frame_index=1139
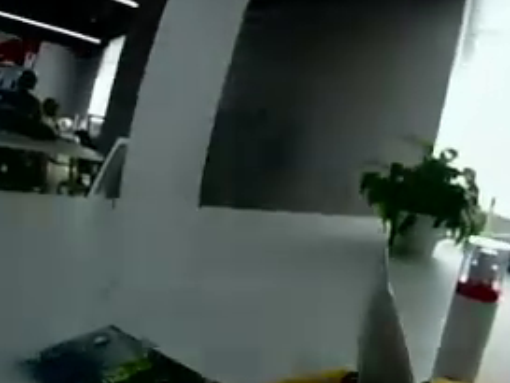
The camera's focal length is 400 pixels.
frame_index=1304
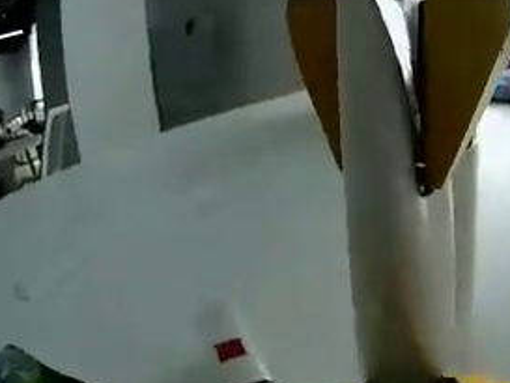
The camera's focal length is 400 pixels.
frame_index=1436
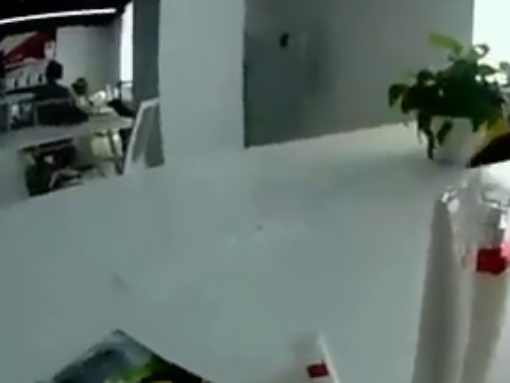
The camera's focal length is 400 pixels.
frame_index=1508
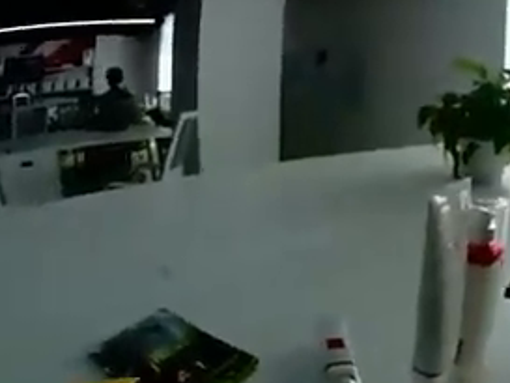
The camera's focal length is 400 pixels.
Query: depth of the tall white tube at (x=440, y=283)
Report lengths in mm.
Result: approx. 243 mm
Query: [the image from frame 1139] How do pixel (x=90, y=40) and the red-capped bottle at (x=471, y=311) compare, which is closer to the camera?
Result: the red-capped bottle at (x=471, y=311)
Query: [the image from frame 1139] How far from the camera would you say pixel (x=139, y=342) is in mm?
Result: approx. 358 mm
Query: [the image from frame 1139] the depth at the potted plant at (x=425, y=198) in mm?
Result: approx. 1015 mm
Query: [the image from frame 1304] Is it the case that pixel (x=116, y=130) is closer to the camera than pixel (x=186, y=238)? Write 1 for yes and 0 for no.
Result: 0
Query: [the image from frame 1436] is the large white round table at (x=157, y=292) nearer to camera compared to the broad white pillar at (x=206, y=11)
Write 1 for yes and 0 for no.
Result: 1
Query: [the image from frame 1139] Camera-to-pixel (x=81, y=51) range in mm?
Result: approx. 5580 mm
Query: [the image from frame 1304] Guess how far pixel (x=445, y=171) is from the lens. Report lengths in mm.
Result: approx. 80 mm
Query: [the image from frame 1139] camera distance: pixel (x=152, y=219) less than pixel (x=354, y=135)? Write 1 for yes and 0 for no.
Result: 1
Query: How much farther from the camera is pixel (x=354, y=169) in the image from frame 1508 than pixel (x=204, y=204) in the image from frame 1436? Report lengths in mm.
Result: 454 mm
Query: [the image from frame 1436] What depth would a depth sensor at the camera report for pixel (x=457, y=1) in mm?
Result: approx. 2153 mm
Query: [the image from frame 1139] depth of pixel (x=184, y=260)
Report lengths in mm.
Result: approx. 668 mm
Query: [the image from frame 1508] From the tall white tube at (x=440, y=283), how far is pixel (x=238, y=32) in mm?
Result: approx. 2910 mm
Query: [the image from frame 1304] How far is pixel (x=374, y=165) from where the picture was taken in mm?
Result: approx. 80 mm
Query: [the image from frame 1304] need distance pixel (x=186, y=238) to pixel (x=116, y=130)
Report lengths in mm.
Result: approx. 2576 mm
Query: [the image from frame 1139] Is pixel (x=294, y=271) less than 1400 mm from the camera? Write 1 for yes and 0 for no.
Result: 1
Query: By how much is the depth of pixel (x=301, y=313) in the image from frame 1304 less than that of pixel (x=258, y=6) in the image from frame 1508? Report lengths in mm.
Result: 2615 mm
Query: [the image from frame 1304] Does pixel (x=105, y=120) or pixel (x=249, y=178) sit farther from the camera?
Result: pixel (x=105, y=120)
